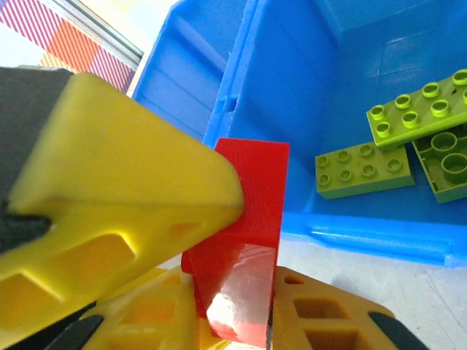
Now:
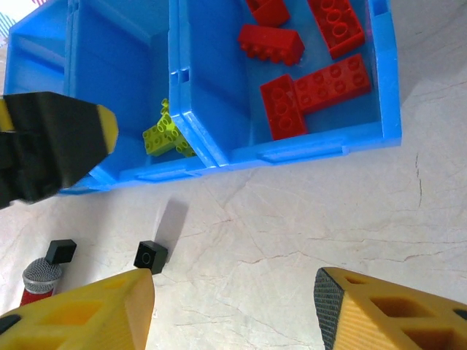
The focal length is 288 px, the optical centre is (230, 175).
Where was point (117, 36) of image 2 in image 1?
[310, 14]
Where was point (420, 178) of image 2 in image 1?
out of view
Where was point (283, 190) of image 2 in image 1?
out of view
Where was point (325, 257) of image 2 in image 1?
out of view
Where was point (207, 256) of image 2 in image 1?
out of view
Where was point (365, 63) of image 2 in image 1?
out of view
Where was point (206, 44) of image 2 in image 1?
out of view
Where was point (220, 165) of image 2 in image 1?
out of view
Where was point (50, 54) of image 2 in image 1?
[202, 42]
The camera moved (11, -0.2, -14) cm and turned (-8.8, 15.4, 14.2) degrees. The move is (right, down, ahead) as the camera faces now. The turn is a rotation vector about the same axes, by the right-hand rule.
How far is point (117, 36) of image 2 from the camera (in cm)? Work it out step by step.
Same point in image 1: (310, 14)
Lens distortion: small
With the camera's turn undone = (310, 14) rotated by (8.8, -15.4, -14.2) degrees = (185, -52)
Shift in y = -52 - 36 = -88 px
Pixels from centre = -52 - 175 = -227 px
Depth = (focal length × move down - pixels from centre × move ahead) / shift = (288 × (-0.2) - (-227) × (-14)) / (-88) = (-57.6 - 3178) / (-88) = -3235.6 / (-88) = 36.8 cm
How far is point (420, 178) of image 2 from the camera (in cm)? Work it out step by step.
Same point in image 1: out of view, so can't triangulate
Depth by eye ≈ 23.9 cm
